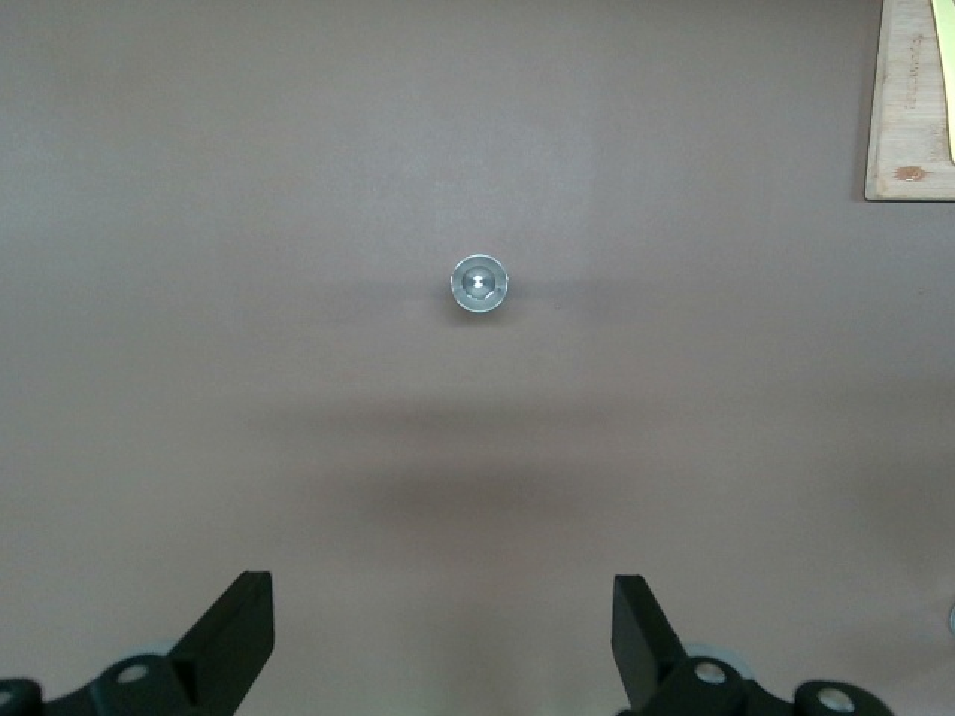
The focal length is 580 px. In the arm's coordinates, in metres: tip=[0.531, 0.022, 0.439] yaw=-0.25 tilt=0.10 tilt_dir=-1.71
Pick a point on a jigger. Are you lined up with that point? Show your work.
Jigger: at (481, 285)
Going straight down, the gripper lands at: (468, 345)
Gap right in the image ≈ 0.014 m
Gap up in the image ≈ 0.062 m
Image right, in the arm's axes = (cos(yaw), sin(yaw)) = (cos(-0.25), sin(-0.25)) = (0.969, -0.247)
Image up, in the arm's axes = (-sin(yaw), cos(yaw)) = (0.247, 0.969)
Move = gap right · image right + gap up · image up = 0.014 · (0.969, -0.247) + 0.062 · (0.247, 0.969) = (0.029, 0.057) m
New position = tip + move = (0.531, 0.022) + (0.029, 0.057) = (0.560, 0.079) m
Distance to move = √(0.029² + 0.057²) = 0.064 m
Lined up (within 0.02 m)? 0.064 ≥ 0.02, so no
